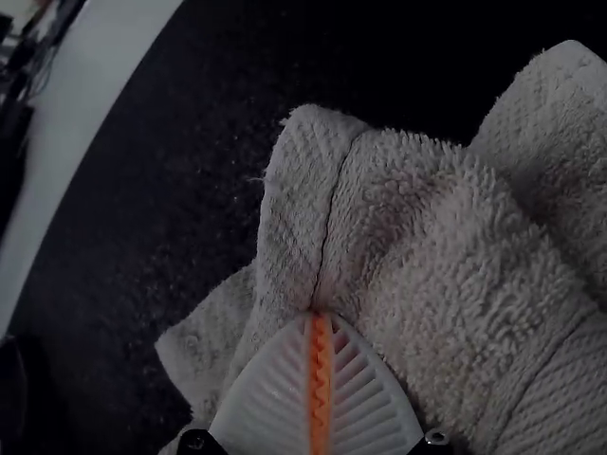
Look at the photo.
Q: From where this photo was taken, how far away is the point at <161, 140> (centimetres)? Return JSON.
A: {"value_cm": 26.1}
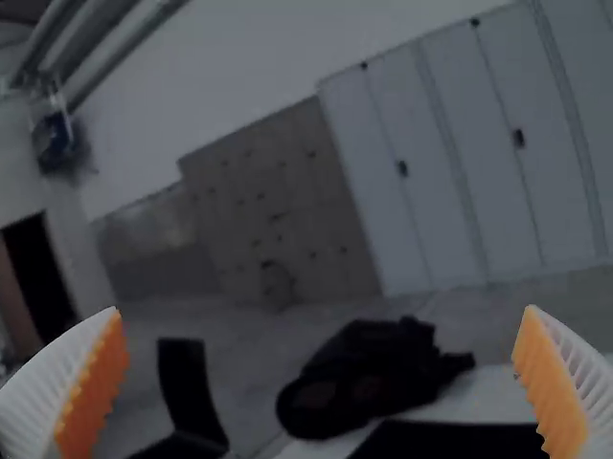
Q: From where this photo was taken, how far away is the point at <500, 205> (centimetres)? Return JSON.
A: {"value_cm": 360.7}
